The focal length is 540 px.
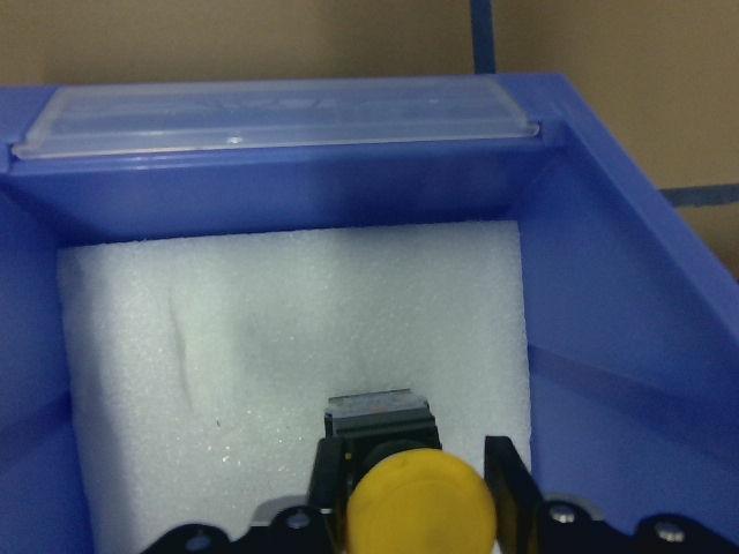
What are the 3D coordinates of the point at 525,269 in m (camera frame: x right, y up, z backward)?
(0.060, 0.004, -0.211)

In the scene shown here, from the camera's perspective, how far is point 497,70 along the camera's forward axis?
0.244 m

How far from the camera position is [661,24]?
257mm

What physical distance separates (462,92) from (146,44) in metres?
0.132

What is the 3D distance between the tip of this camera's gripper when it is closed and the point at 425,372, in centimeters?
5.2

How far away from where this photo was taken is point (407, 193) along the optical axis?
0.188 metres

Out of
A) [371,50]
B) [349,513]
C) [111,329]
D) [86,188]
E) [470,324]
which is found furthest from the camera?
[371,50]

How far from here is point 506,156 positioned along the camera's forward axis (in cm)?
17.7

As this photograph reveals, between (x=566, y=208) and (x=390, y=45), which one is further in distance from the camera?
(x=390, y=45)

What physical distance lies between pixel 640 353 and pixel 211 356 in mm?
141

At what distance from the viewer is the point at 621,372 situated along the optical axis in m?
0.158

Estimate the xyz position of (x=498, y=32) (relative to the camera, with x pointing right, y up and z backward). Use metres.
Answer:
(0.057, 0.112, -0.244)

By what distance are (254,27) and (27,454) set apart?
18.0 centimetres

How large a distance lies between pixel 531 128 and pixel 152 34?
15.7 cm

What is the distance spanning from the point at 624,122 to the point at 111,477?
266 millimetres

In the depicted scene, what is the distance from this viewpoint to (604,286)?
0.163 m

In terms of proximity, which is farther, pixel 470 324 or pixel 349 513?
pixel 470 324

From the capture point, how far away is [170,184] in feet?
0.543

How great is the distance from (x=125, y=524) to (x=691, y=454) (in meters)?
0.182

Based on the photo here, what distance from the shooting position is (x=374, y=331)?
0.204m

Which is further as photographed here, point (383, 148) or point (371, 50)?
point (371, 50)

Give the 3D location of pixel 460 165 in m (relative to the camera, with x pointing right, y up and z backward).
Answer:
(0.029, 0.038, -0.178)

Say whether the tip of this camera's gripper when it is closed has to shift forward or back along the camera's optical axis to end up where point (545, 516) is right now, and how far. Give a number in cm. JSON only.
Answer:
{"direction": "back", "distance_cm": 4.9}

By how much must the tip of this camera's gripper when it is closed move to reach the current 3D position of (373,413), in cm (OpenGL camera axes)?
(-1.2, 1.3, -1.5)

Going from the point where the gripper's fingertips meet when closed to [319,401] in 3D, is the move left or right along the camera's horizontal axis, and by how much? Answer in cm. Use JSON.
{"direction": "left", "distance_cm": 3.2}

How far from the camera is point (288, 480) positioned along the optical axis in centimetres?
19.9

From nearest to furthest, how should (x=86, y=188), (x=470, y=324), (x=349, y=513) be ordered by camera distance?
(x=349, y=513)
(x=86, y=188)
(x=470, y=324)
